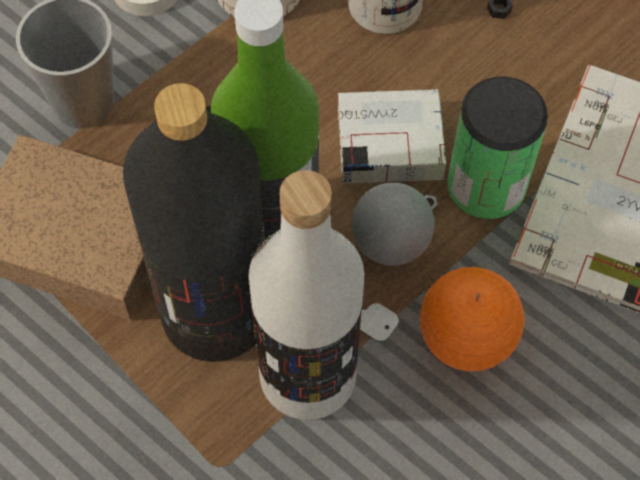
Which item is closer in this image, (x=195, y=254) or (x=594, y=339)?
(x=195, y=254)

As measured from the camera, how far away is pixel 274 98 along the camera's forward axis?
0.876 metres

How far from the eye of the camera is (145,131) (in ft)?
2.717

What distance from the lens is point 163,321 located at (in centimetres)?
101.5

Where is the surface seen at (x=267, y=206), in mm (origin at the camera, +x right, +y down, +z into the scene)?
(-39, -25, 973)

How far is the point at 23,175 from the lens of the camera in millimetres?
1061

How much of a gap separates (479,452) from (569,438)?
0.071m

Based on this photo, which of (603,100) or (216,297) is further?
(603,100)

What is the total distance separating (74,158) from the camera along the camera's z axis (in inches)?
42.07

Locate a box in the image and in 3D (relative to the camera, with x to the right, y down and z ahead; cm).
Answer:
[391,136], at (6.0, -8.6, 109.4)

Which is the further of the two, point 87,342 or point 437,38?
point 437,38

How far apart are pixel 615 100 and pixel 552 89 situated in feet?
0.182

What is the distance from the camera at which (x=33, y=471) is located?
0.997m

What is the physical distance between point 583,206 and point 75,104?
1.405 feet

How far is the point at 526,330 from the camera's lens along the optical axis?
1.049 metres

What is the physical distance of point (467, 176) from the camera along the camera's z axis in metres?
1.042

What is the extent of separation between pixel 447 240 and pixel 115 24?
0.360 m

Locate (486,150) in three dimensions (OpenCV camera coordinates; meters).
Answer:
(0.126, -0.068, 0.992)

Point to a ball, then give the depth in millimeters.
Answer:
(392,224), 1020 millimeters
